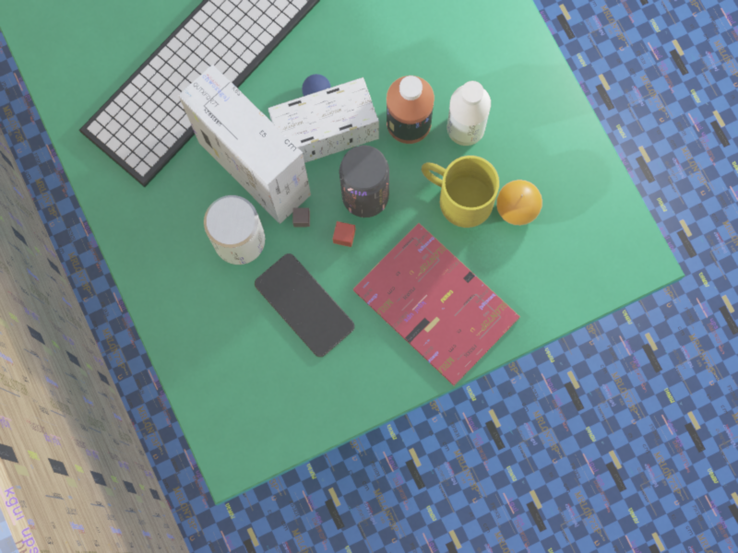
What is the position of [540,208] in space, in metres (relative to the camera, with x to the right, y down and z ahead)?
(0.242, -0.096, 1.815)

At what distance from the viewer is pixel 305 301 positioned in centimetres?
182.1

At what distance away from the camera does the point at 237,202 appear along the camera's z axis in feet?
5.74

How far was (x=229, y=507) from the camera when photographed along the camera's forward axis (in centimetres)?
240.7

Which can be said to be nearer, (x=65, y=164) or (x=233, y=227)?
(x=233, y=227)

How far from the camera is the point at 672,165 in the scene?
2540mm

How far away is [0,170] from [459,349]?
98.1 cm

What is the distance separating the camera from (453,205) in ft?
5.80

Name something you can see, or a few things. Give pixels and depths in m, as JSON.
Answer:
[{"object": "box", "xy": [328, 120], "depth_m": 1.805}, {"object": "bottle", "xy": [468, 113], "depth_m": 1.764}]

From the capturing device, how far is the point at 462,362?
5.897ft

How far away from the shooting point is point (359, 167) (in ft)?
5.66

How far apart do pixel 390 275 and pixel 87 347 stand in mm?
758

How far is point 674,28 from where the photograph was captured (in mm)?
2602

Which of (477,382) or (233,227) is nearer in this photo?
(233,227)

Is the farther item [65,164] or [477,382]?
[477,382]

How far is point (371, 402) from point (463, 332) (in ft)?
0.53

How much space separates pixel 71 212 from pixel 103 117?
697 mm

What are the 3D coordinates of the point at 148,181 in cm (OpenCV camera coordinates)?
(-31.9, -13.8, 186.1)
